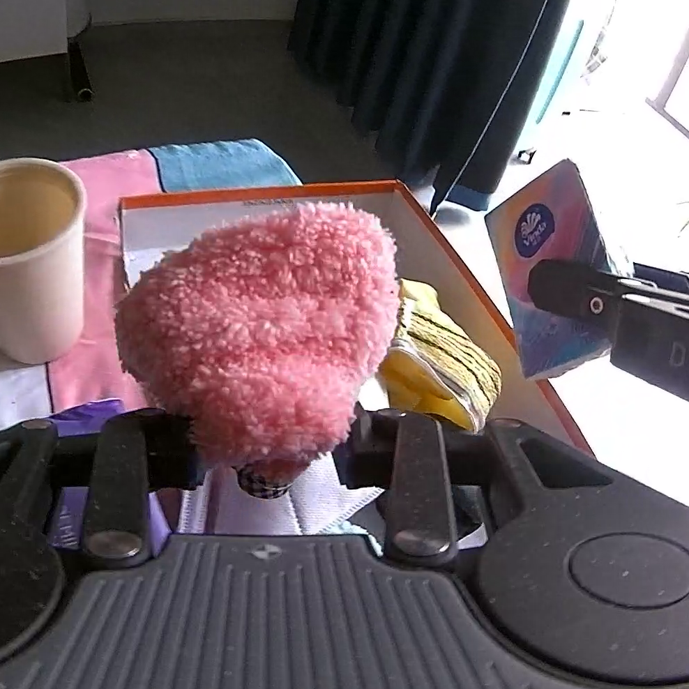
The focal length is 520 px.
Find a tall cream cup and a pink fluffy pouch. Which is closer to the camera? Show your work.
Tall cream cup: pixel (6, 226), depth ~ 27.2 cm
Pink fluffy pouch: pixel (258, 330), depth ~ 10.9 cm
Compare the depths: 10.9 < 27.2
Answer: pink fluffy pouch
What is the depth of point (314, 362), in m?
0.11
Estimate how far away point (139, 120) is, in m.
1.18
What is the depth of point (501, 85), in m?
0.84
